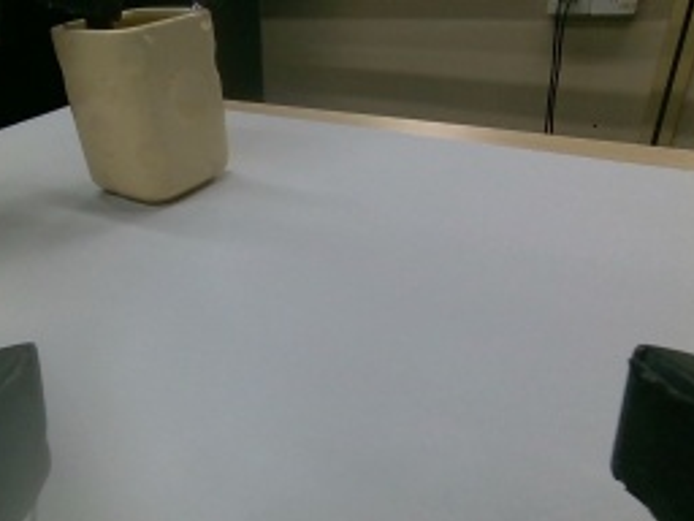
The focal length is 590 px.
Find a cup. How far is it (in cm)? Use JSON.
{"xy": [145, 104], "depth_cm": 35.4}
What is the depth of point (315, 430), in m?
0.21
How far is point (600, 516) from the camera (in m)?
0.17
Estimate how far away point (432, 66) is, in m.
1.46
